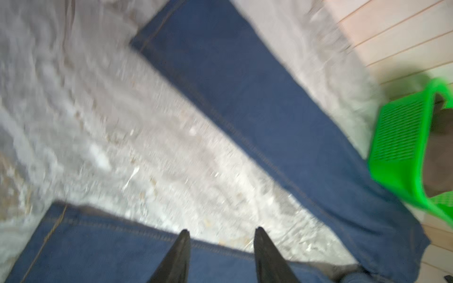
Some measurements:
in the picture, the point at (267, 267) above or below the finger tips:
below
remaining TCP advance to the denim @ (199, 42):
8.2 inches
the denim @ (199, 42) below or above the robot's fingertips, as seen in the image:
above
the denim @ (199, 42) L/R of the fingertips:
left
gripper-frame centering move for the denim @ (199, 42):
1.2 inches to the left and 4.3 inches up
